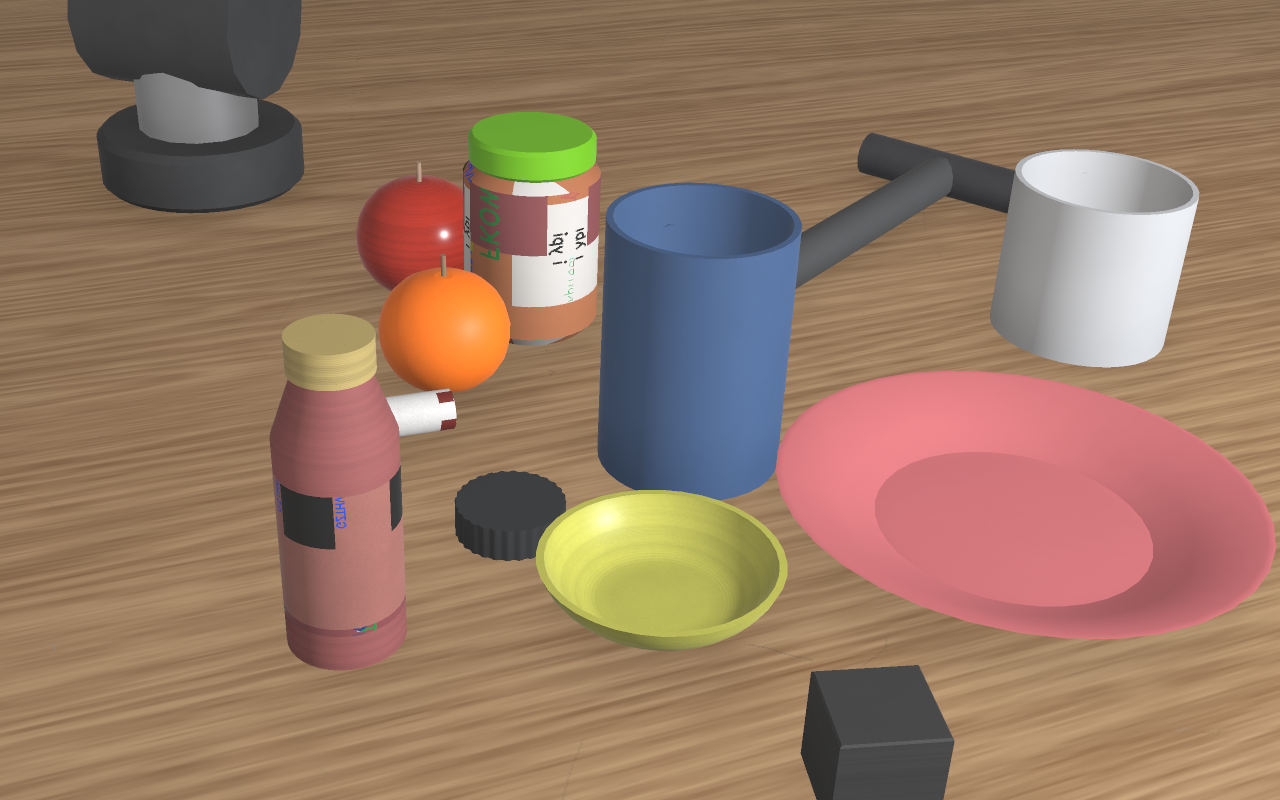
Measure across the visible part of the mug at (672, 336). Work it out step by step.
Physical size ≈ 7.7 cm
Edge pixels: (602, 329), (788, 349)
Size in pixels = √((788 - 602)² + (349 - 329)²) = 187 px
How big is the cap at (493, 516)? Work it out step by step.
Physical size ≈ 4.1 cm
Edge pixels: (455, 516), (558, 516)
Size in pixels = 558 - 455 = 103 px
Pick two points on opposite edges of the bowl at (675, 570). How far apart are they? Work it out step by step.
Physical size ≈ 9.2 cm
Edge pixels: (538, 570), (786, 570)
Size in pixels = 786 - 538 = 248 px
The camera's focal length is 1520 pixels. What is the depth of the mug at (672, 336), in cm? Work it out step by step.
Distance = focal length · physical size / size in pixels = 1520 · 7.7 / 187 = 62.6 cm
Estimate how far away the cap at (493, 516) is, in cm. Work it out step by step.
Distance = focal length · physical size / size in pixels = 1520 · 4.1 / 103 = 60.5 cm
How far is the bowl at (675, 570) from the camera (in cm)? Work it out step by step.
Distance = focal length · physical size / size in pixels = 1520 · 9.2 / 248 = 56.4 cm
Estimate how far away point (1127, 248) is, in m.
0.736
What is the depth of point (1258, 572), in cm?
57.7
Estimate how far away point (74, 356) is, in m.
0.729
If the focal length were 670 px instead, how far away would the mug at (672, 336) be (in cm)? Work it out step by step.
Distance = focal length · physical size / size in pixels = 670 · 7.7 / 187 = 27.6 cm
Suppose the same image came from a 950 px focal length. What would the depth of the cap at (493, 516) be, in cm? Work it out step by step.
Distance = focal length · physical size / size in pixels = 950 · 4.1 / 103 = 37.8 cm
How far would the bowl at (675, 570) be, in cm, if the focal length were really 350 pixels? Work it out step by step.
Distance = focal length · physical size / size in pixels = 350 · 9.2 / 248 = 13.0 cm
